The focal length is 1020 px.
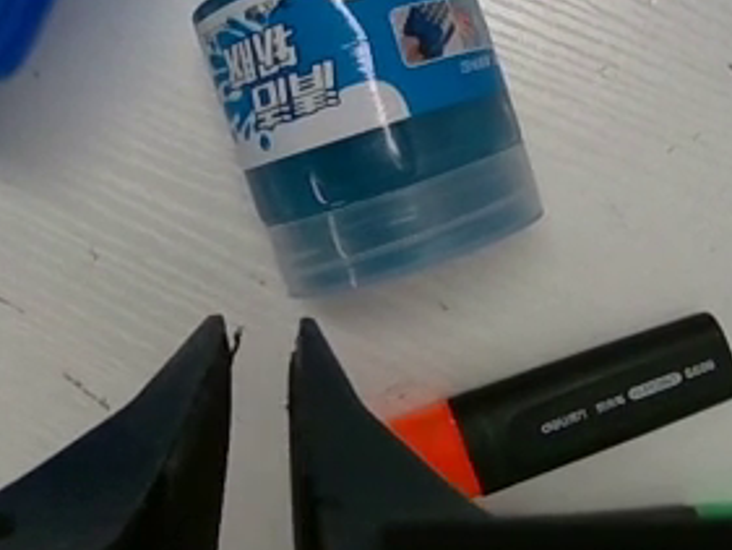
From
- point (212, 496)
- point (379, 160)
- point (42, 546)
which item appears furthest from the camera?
point (379, 160)

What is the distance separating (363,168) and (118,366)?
0.111 m

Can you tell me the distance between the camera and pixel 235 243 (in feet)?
0.912

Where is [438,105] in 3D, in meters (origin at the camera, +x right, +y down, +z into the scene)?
(0.015, -0.035, 0.210)

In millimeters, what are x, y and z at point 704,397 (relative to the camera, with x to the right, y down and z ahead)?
(87, 31, 270)

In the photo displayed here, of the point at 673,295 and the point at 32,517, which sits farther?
the point at 673,295

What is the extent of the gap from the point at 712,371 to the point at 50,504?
0.220 m

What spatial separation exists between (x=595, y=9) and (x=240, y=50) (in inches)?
4.10

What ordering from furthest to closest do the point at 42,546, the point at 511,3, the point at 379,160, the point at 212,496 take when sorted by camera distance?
the point at 511,3 > the point at 379,160 > the point at 212,496 > the point at 42,546

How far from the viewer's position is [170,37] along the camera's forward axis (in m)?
0.271

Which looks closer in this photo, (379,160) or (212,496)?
(212,496)

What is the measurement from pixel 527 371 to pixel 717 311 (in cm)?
5.3

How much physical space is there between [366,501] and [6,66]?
0.720 ft

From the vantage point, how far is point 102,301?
28.1 cm

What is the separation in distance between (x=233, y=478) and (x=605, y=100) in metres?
0.145

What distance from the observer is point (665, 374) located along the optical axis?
268 mm

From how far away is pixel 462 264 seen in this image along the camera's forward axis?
0.912 feet

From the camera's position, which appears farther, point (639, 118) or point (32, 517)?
point (639, 118)

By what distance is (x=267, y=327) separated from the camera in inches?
11.07

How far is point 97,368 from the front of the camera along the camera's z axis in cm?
28.4

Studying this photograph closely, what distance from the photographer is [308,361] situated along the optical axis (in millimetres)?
124

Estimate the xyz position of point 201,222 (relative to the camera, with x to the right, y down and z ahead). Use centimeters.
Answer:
(-4.5, -1.4, 27.7)

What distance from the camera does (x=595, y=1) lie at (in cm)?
26.7
